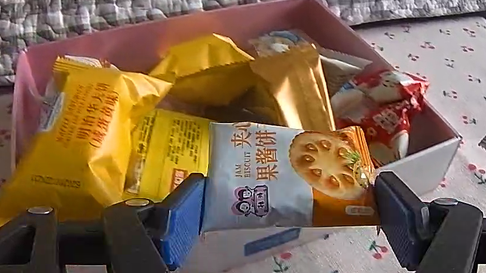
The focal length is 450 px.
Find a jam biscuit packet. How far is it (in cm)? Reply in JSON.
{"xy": [269, 175], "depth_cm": 14.4}
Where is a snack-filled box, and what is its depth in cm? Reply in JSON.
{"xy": [133, 48], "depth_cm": 34.2}
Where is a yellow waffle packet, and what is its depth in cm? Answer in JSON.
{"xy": [73, 169], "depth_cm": 17.0}
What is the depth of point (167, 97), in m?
0.26
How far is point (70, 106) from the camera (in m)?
0.19
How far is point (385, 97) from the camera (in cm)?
27.0
